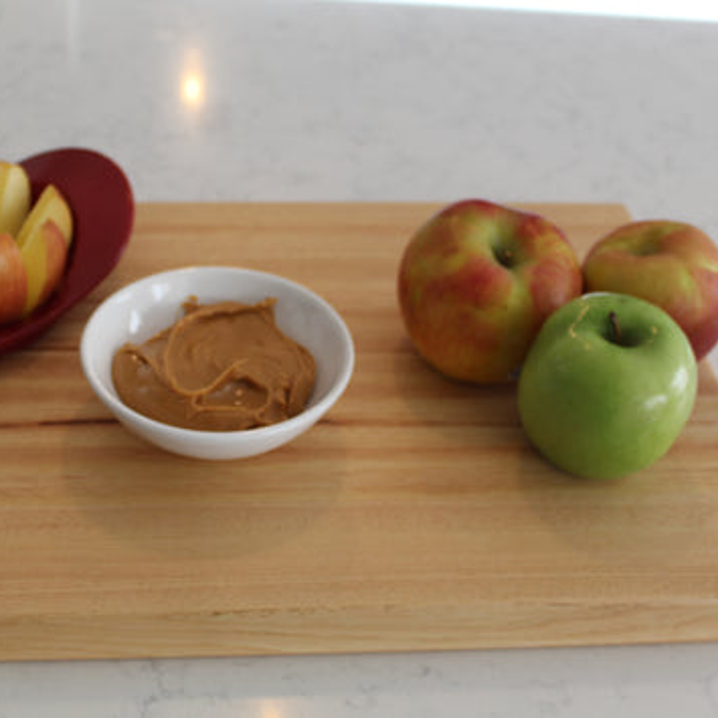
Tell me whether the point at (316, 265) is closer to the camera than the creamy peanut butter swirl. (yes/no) no
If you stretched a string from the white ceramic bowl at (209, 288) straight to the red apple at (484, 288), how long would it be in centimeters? That's roughly 12.5 cm.
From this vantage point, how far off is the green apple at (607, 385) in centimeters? The camera is 65.6 cm from the green apple at (607, 385).
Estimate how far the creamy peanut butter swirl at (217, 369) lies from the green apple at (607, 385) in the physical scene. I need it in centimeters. That's roughly 16.5 cm.
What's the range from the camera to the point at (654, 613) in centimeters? 65.0 cm, roughly.
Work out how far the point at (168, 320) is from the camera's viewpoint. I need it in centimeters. It's about 72.6 cm away.
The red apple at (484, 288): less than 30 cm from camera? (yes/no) no
